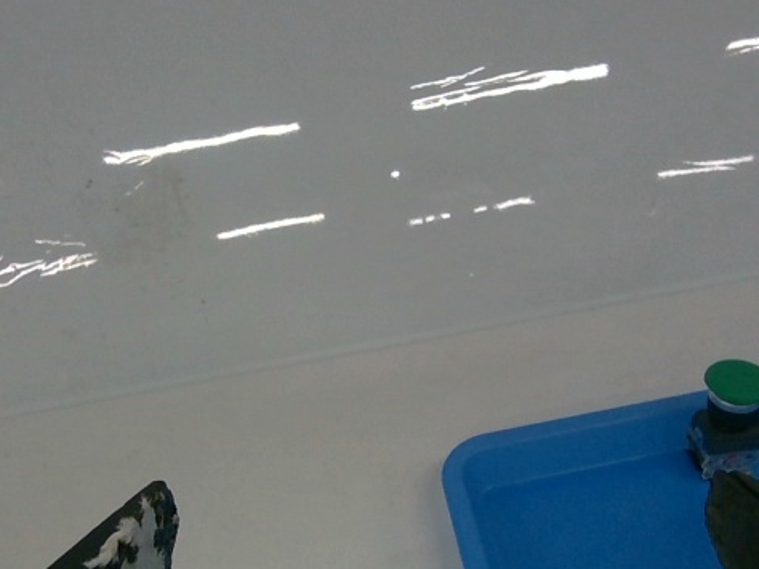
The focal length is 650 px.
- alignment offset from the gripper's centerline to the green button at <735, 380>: 0.202 m to the right / 0.141 m down.
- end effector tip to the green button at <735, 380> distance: 0.352 m.
